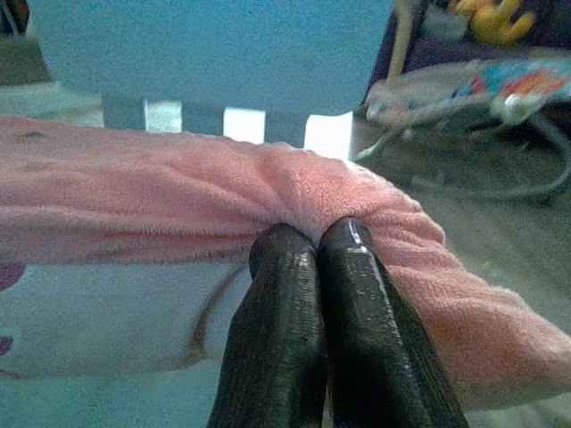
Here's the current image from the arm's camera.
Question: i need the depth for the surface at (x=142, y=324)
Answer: 11.2 cm or so.

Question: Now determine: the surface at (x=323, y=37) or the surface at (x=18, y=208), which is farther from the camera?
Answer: The surface at (x=323, y=37) is farther.

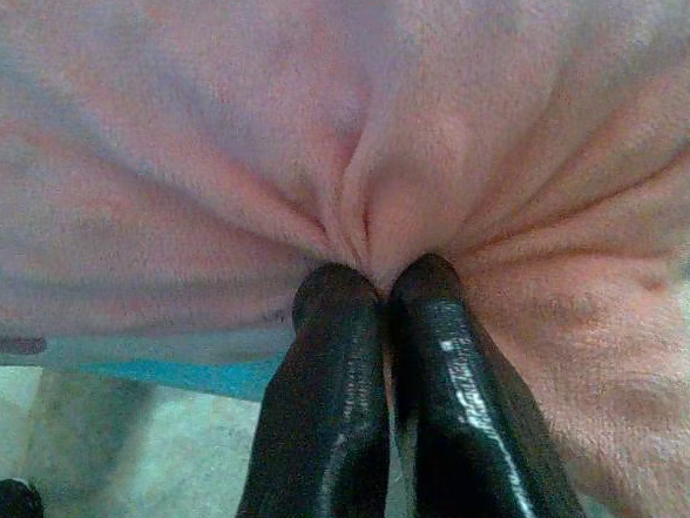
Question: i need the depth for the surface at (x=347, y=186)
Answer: 8.1 cm or so.

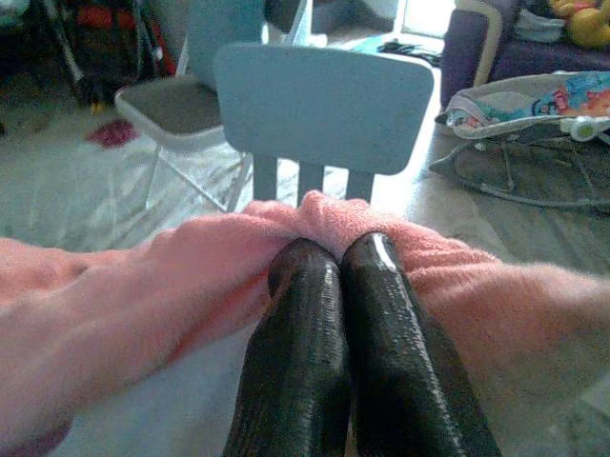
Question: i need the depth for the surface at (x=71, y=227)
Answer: 119.1 cm or so.

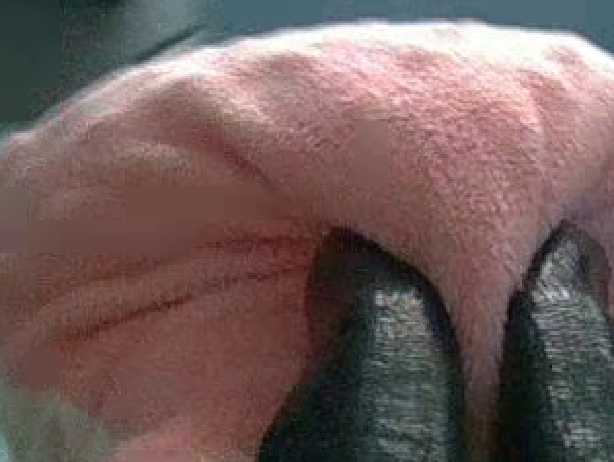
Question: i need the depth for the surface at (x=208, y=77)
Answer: 11.2 cm or so.

